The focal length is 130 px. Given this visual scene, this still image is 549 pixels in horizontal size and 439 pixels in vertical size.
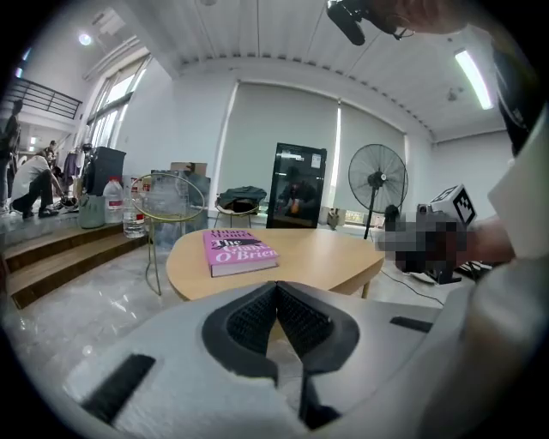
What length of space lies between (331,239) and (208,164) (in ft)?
5.624

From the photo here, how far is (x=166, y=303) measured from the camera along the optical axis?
0.513 meters

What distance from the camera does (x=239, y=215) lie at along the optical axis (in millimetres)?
1251

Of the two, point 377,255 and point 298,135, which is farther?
point 298,135

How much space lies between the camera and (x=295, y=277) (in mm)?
274

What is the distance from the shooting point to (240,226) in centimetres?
164.0

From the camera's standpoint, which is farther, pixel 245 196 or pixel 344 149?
pixel 344 149

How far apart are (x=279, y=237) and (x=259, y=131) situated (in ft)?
5.908

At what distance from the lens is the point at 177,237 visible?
112.8 cm

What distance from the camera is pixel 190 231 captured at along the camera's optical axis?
47.91 inches

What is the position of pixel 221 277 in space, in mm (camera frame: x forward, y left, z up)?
(233, 103, -117)

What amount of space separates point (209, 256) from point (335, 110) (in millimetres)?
2708

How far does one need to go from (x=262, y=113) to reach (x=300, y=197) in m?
1.675

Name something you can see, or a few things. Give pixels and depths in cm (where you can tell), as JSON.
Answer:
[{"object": "gold wire side table", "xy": [168, 206]}, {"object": "fan", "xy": [377, 185], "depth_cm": 122.9}]

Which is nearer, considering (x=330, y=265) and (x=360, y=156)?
(x=330, y=265)

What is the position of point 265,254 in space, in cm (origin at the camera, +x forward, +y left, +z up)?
(30.6, 2.0, -8.7)

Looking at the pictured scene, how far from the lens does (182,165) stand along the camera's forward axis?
151.8cm

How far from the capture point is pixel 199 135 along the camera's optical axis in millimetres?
1487
